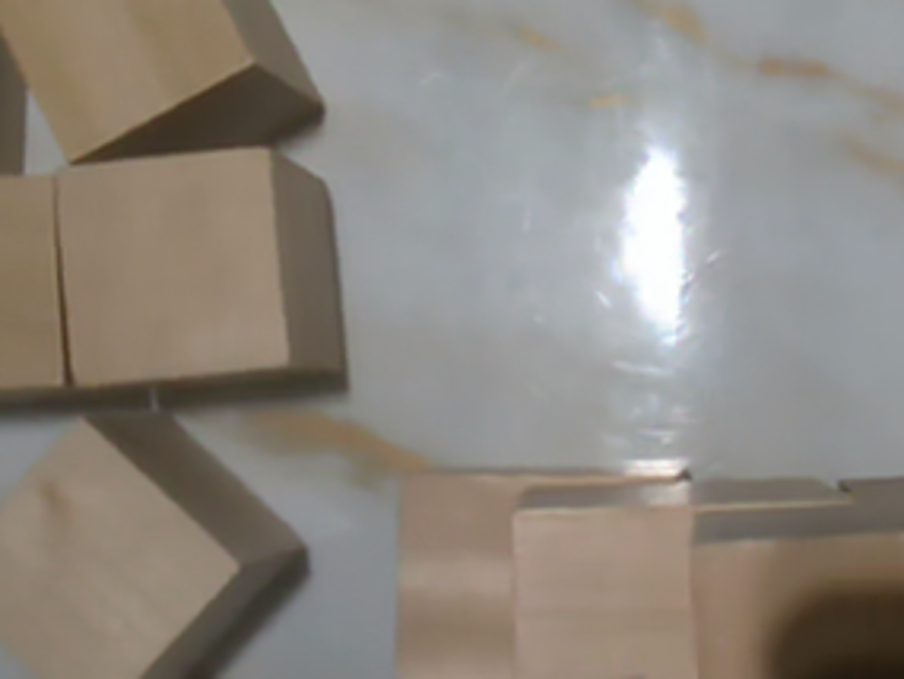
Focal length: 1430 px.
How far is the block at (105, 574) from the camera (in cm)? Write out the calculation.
Real size ≈ 6.2 cm
Edges: (22, 658), (217, 463)
Size in pixels = √((217 - 22)² + (658 - 463)²) = 276 px
Depth = focal length · real size / size in pixels = 1430 · 6.2 / 276 = 32.1 cm
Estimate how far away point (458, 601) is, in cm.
30.3
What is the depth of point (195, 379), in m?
0.331
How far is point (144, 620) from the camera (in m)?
0.314
